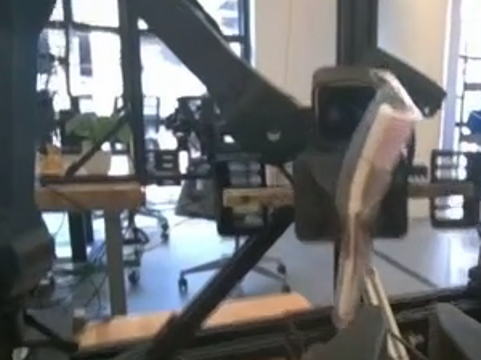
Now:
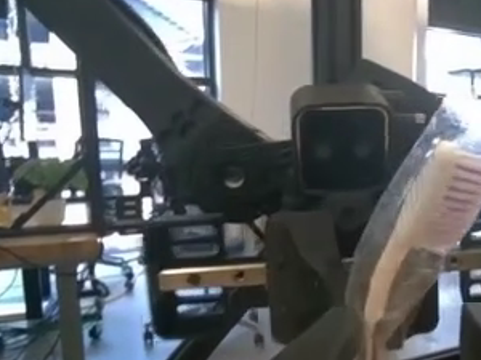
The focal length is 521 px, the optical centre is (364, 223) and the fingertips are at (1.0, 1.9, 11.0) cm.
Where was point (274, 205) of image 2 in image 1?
[300, 152]
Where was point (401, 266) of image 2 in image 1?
[366, 178]
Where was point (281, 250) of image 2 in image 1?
[303, 181]
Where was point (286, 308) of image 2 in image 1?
[306, 221]
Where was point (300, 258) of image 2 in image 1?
[317, 185]
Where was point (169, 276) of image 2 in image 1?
[229, 195]
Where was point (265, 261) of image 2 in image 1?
[293, 189]
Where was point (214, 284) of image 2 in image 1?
[259, 203]
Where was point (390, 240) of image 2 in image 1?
[357, 168]
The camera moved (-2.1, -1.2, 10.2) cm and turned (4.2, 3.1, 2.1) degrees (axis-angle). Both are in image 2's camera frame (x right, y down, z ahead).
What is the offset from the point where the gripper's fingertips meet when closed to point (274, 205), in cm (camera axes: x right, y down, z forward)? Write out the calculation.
Same point in image 1: (300, 152)
Lens distortion: small, but there's too little parallax to triangulate reliably
Estimated depth ≈ 30.0 cm
Right of the camera = (x - centre x) · depth / focal length = (274 - 364) · 30.0 / 521 = -5.2 cm
Down from the camera = (y - centre y) · depth / focal length = (205 - 223) · 30.0 / 521 = -1.0 cm
Offset = (right, down, depth) - fingertips = (-5.2, -1.0, 30.0) - (1.0, 1.9, 11.0) = (-6.2, -2.9, 19.0) cm
Is that point where the fingertips would close? no
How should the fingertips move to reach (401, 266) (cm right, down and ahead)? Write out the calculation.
Same point in image 1: (366, 178)
Lens distortion: small
Without the rotation = (366, 178) rotated by (-4.2, -3.1, -2.1) degrees = (337, 217)
Parallax in x = 337 - 401 = -64 px
Pixels from centre = 337 - 364 = -27 px
Depth = (focal length · move right - pixels from centre · move ahead) / parallax = (521 · (-2.1) - (-27) · 10.2) / (-64) = (-1094.1 - (-275.4)) / (-64) = -818.7 / (-64) = 12.8 cm
Right of the camera = (x - centre x) · depth / focal length = (401 - 364) · 12.8 / 521 = 0.9 cm
Down from the camera = (y - centre y) · depth / focal length = (266 - 223) · 12.8 / 521 = 1.1 cm
Offset = (right, down, depth) - fingertips = (0.9, 1.1, 12.8) - (1.0, 1.9, 11.0) = (-0.1, -0.8, 1.8) cm
Is that point where the fingertips would close? no
